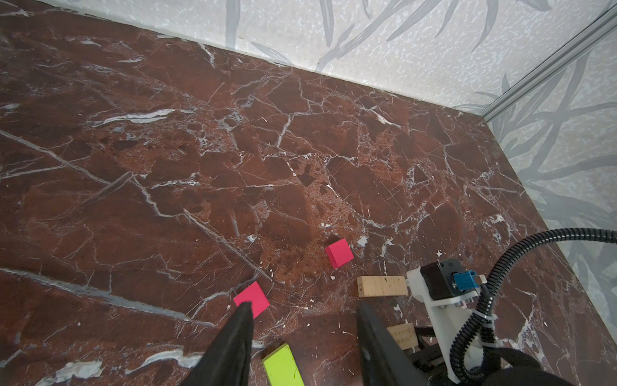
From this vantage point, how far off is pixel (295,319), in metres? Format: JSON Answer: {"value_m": 0.266}
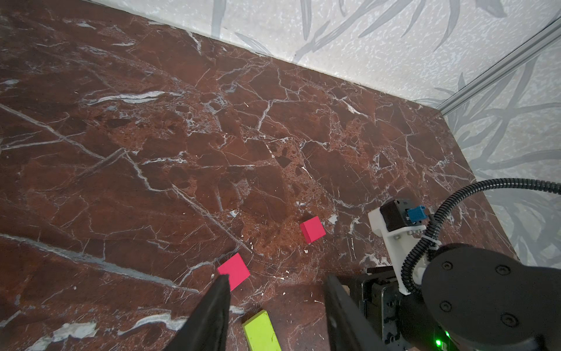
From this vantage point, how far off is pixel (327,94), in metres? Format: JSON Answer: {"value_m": 0.493}
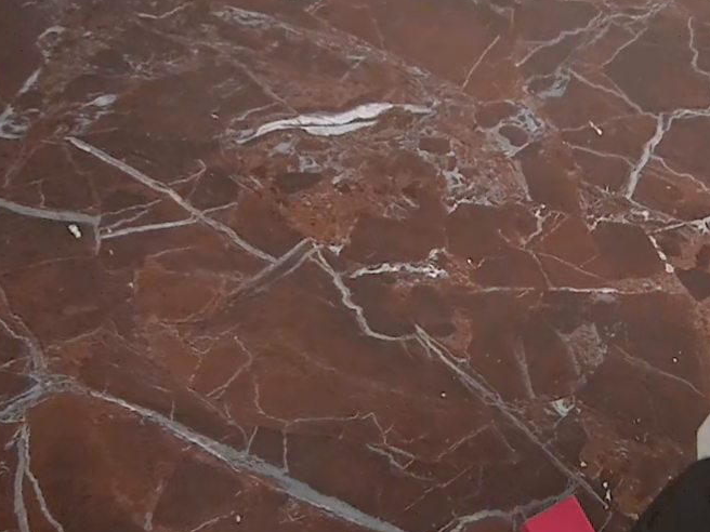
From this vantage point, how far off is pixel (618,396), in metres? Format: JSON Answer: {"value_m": 0.387}
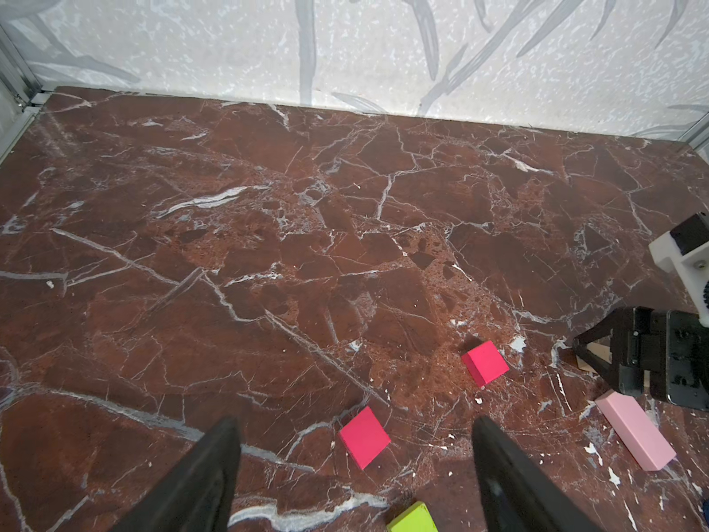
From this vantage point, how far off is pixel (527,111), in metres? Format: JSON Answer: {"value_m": 0.551}
